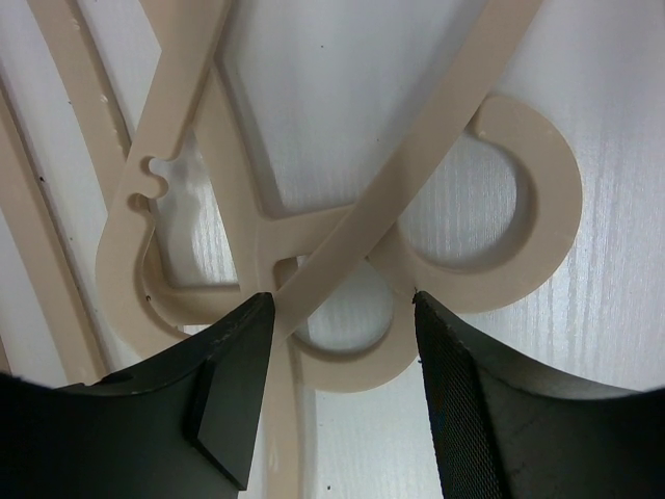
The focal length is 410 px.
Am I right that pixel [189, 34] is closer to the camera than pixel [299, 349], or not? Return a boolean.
true
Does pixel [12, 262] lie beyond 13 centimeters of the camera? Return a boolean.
true
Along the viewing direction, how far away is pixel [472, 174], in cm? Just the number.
15
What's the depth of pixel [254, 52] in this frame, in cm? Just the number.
15
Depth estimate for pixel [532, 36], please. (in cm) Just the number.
14
